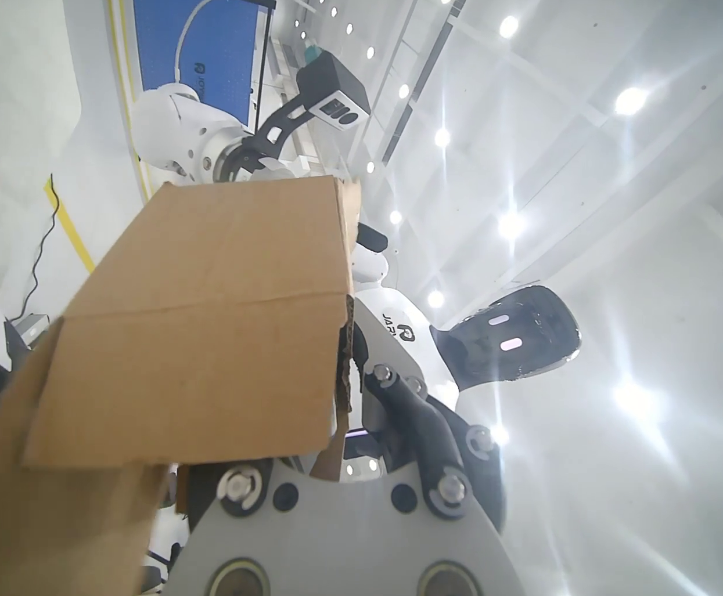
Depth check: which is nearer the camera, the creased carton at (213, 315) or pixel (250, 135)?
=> the creased carton at (213, 315)
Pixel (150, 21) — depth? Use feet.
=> around 6.2 feet
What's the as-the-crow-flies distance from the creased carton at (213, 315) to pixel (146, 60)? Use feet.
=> around 11.1 feet
